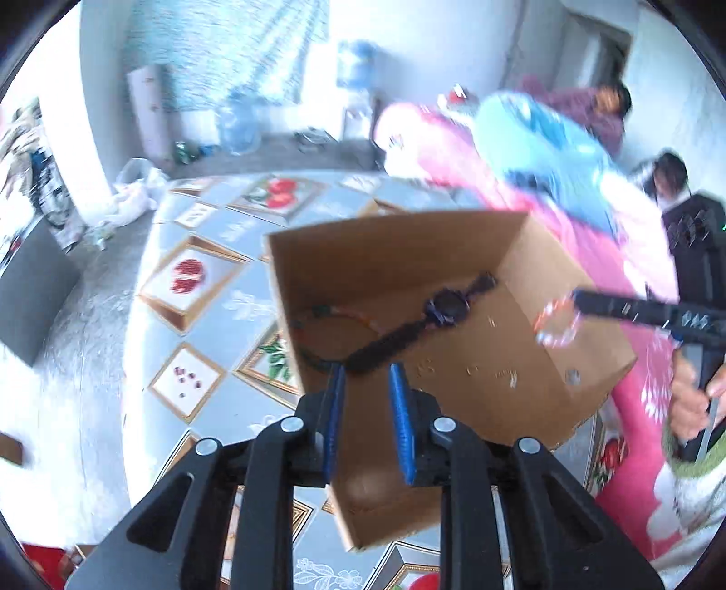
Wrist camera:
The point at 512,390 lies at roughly 0.272 m from the camera.
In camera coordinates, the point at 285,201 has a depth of 0.426 m.
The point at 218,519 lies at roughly 0.047 m from the camera.
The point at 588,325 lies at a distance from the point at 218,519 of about 0.352 m.
